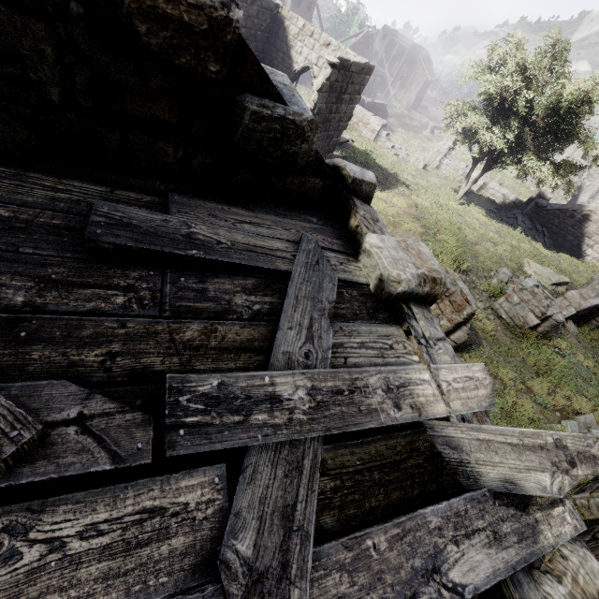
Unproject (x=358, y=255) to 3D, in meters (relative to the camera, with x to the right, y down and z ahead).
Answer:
(0.56, -0.41, 2.82)

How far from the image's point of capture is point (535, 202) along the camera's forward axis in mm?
23406

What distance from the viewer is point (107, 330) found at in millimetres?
1540

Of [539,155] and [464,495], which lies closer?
[464,495]

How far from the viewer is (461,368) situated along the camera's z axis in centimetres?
244

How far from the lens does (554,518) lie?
188cm

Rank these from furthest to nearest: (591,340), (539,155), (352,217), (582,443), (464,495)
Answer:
(539,155), (591,340), (352,217), (582,443), (464,495)

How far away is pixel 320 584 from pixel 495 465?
1.31 meters

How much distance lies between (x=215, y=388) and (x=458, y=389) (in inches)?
71.7

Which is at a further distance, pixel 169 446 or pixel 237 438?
pixel 237 438

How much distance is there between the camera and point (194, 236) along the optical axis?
6.80 feet

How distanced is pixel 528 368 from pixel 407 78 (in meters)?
68.8

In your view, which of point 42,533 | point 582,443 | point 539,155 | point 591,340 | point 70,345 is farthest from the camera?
point 539,155

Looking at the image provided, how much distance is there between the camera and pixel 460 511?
163 centimetres

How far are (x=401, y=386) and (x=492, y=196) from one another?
34.1m

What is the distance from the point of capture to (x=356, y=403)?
176 cm

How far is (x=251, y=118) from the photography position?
220 cm

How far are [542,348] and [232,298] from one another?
11.2 m

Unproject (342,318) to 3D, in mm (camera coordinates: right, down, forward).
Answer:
(326, 147, 2295)

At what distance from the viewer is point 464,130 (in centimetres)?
1928

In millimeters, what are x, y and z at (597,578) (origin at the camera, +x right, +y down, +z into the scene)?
(1818, 1703, 1826)

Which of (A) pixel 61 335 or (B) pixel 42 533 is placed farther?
(A) pixel 61 335

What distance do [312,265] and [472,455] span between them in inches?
66.2
